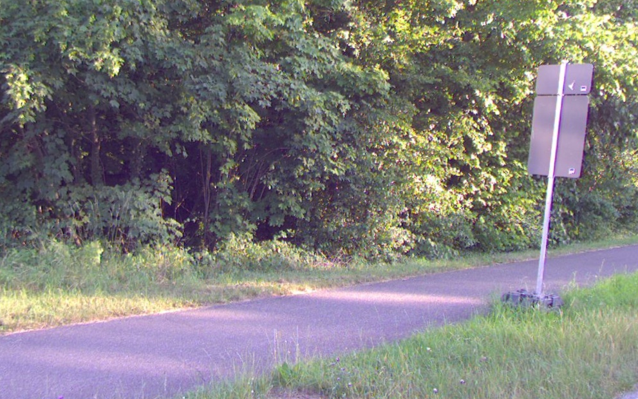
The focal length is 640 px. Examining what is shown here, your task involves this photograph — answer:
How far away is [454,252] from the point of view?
612 inches

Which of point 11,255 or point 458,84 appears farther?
point 458,84

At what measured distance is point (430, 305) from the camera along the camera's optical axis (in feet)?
28.0

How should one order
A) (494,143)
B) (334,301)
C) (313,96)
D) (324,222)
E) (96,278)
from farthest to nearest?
(494,143) > (324,222) > (313,96) > (334,301) > (96,278)

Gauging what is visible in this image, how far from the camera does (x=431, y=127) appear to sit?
1526 centimetres

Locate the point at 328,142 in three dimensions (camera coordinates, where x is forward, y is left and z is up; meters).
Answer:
(11.51, -0.13, 0.96)

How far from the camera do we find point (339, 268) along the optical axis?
11.0 m

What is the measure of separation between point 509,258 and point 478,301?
5.77m

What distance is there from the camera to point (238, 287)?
27.7 ft

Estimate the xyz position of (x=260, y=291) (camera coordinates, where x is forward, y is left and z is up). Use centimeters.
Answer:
(850, 78, -118)

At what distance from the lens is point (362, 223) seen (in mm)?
12809

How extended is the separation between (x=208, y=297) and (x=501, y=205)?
34.8 feet

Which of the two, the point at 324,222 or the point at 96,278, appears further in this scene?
the point at 324,222

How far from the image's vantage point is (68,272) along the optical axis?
7974 mm

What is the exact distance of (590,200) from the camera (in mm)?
21599

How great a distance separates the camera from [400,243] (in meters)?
13.5

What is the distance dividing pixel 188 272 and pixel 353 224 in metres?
4.95

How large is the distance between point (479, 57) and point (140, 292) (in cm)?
927

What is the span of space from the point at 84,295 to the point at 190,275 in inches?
71.7

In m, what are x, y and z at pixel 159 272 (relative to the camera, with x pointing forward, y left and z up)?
(8.81, 2.25, -0.99)

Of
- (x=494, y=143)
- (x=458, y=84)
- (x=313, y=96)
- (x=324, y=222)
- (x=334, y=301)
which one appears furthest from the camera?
(x=494, y=143)

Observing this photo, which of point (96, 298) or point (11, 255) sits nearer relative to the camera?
point (96, 298)

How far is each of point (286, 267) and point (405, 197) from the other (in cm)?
361
